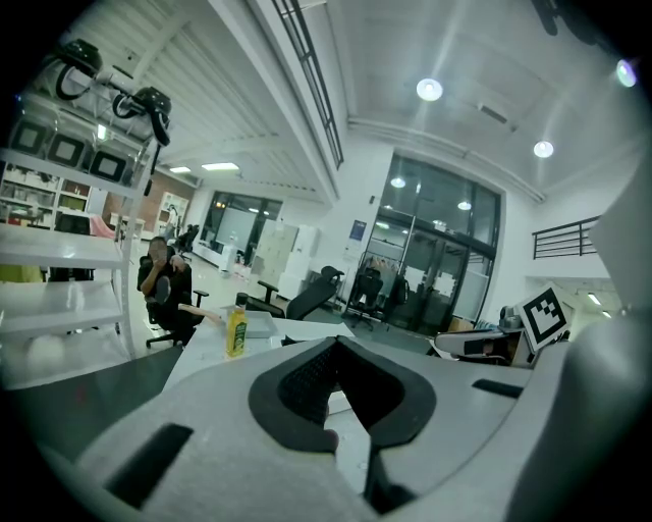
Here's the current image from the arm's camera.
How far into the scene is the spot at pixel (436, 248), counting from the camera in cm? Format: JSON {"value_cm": 339}
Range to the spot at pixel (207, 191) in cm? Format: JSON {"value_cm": 422}
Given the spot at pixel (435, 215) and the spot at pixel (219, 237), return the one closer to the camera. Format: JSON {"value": "spot at pixel (435, 215)"}
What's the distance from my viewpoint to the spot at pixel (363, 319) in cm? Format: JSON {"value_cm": 321}
